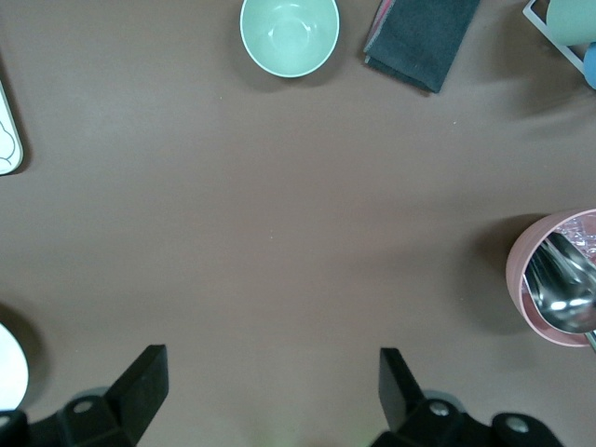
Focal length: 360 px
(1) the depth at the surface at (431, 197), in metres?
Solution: The z-distance from the camera to the surface at (431, 197) is 0.539 m.
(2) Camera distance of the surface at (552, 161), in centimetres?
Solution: The distance between the lens and the surface at (552, 161) is 52.9 cm.
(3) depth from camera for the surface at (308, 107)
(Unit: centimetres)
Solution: From where the picture was taken, the surface at (308, 107) is about 50.6 cm away.
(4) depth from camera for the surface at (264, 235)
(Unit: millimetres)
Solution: The z-distance from the camera to the surface at (264, 235) is 549 mm.
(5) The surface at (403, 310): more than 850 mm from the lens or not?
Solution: No.
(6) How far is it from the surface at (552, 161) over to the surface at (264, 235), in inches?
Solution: The Euclidean distance from the surface at (552, 161) to the surface at (264, 235) measures 17.4 in.
